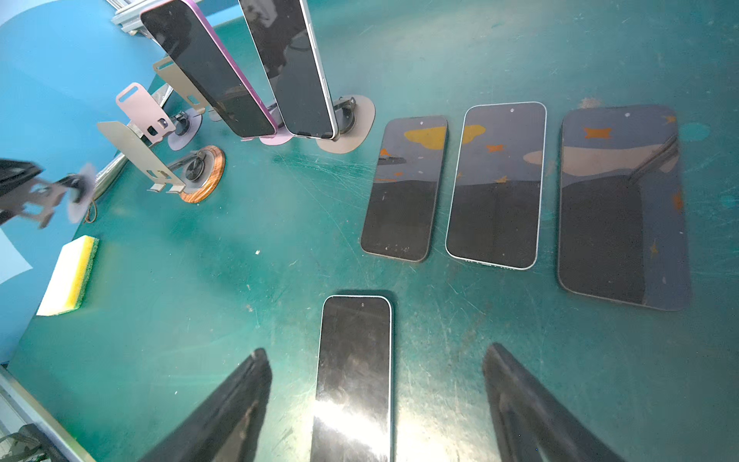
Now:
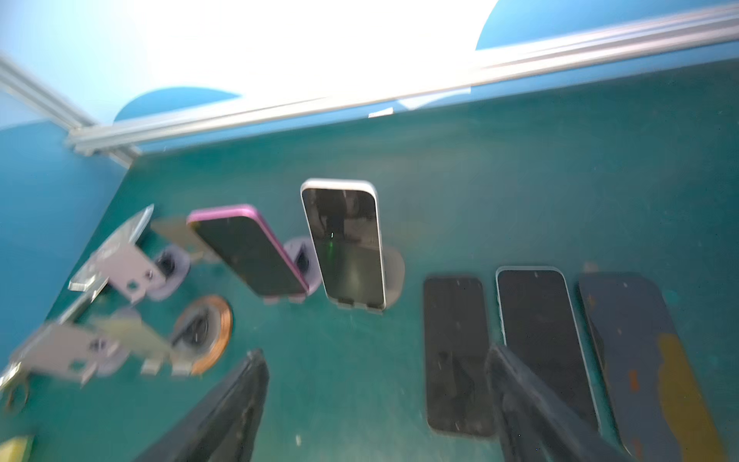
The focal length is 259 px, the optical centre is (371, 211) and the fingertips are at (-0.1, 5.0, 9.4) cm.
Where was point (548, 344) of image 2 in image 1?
[503, 179]
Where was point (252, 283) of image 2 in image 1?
[231, 124]
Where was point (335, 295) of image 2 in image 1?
[295, 131]
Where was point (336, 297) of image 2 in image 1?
[296, 133]
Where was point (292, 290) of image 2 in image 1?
[264, 130]
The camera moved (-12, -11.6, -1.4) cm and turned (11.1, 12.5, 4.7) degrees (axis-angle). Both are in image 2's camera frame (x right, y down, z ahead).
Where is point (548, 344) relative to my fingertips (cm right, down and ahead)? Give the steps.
In image 1: (503, 179)
Lens distortion: small, but non-square pixels can throw off triangulation
Depth by eye ~ 27.1 cm
Right of the camera ~ 18.5 cm
Down from the camera ~ 13.0 cm
Offset = (right, down, depth) - fingertips = (18.5, 13.0, 27.1) - (-0.1, 5.0, 9.4) = (18.6, 8.0, 17.7) cm
If I closed now, would that point be between the fingertips? no
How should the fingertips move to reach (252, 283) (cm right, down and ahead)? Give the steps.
In image 1: (231, 124)
Lens distortion: small, but non-square pixels can throw off triangulation
Depth by eye ~ 31.0 cm
Right of the camera ~ -14.3 cm
Down from the camera ~ 8.0 cm
Offset = (right, down, depth) - fingertips = (-14.3, 8.0, 31.0) - (-0.1, 5.0, 9.4) = (-14.2, 3.0, 21.6) cm
If I closed now, would that point be between the fingertips? no
